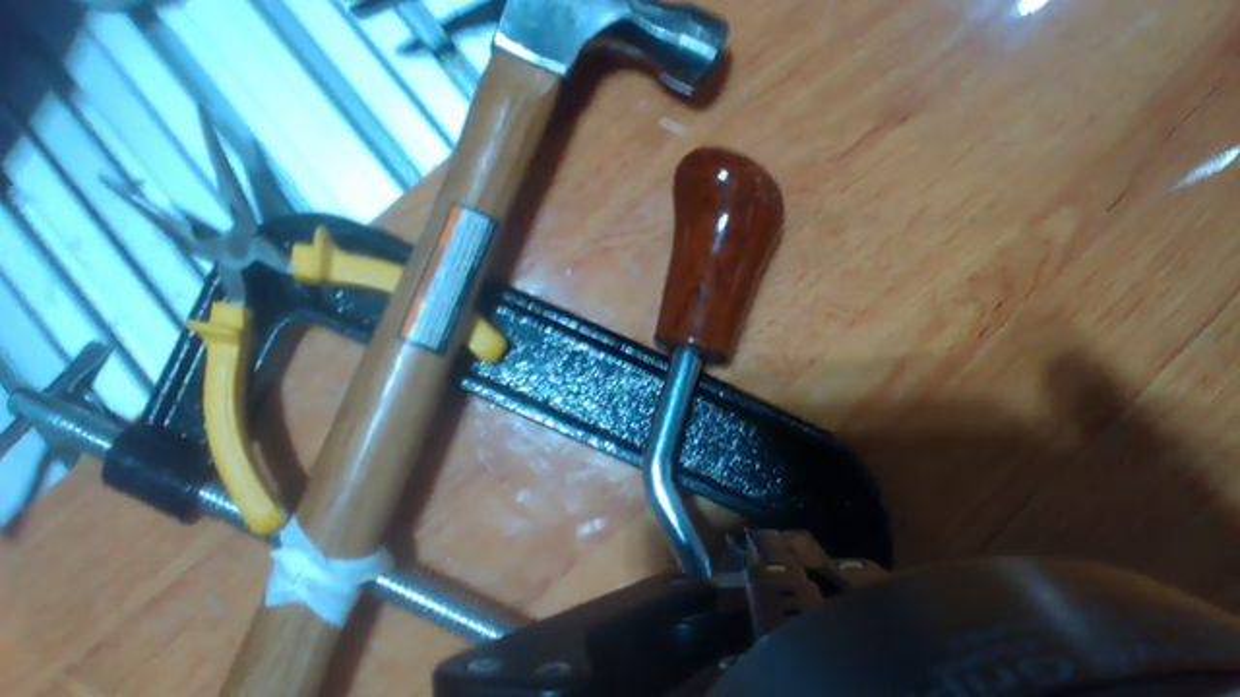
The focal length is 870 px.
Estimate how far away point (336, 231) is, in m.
0.356
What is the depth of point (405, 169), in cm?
37.2
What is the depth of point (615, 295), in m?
0.365
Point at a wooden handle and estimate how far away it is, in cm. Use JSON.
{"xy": [729, 200], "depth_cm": 31.4}
